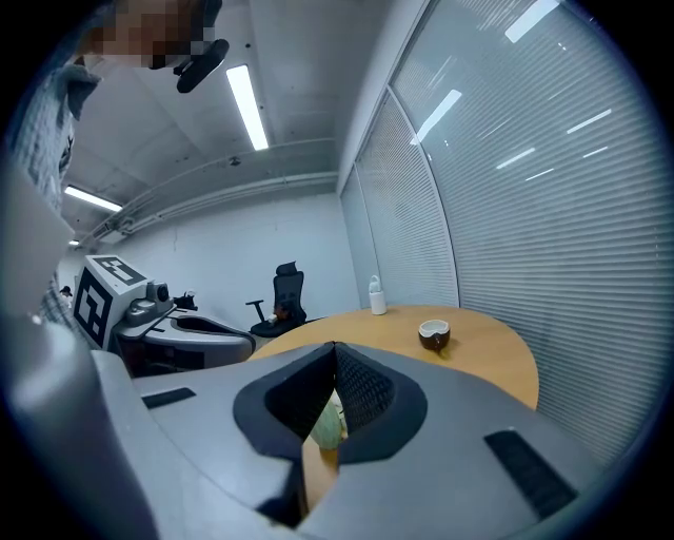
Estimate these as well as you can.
sensor-to-point x=213, y=226 distance:
2.7 meters
lens-to-point x=303, y=261 distance:
2.9 meters
true distance point x=292, y=254 to point x=210, y=320:
2.8 meters
spatial distance point x=235, y=231 to point x=306, y=171:
1.8 meters
straight-line distance point x=303, y=261 to point x=213, y=226:
2.0 meters
point x=269, y=249 depth from viewpoint:
2.8 meters
point x=306, y=171 depth from viewpoint:
2.9 meters
distance from camera to point x=292, y=254:
2.9 meters
